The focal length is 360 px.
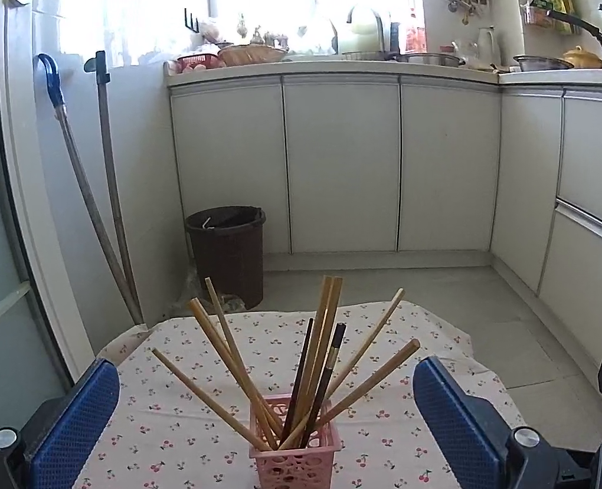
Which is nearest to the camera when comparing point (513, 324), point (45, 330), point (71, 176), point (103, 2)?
point (45, 330)

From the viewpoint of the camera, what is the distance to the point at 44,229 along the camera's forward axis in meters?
0.414

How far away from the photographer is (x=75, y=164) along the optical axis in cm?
55.9

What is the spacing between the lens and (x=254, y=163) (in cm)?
124.9

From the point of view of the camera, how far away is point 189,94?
1.161 metres

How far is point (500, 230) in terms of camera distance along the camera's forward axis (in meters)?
1.255

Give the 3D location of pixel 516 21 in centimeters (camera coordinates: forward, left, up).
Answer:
(123.3, -102.7, 103.9)

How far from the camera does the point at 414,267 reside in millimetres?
1401

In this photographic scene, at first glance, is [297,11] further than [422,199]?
Yes

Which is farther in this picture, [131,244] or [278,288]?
[278,288]

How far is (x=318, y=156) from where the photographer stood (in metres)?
1.235

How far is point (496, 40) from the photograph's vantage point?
139.0 centimetres

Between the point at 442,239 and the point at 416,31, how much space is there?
3.512 feet

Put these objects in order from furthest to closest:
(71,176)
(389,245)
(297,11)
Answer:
(297,11) > (389,245) > (71,176)

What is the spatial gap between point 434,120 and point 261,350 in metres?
1.022

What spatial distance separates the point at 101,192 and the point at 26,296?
16.42 inches

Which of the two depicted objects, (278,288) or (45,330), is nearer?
(45,330)

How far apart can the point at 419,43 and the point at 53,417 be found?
6.394 ft

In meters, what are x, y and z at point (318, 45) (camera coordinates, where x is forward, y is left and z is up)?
(1.612, -0.104, 0.987)

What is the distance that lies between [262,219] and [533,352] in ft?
3.028

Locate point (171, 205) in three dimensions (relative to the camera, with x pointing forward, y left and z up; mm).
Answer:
(1207, 448, 139)

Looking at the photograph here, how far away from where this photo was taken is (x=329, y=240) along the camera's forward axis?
135.3 cm

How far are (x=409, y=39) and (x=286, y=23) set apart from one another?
62.3 centimetres
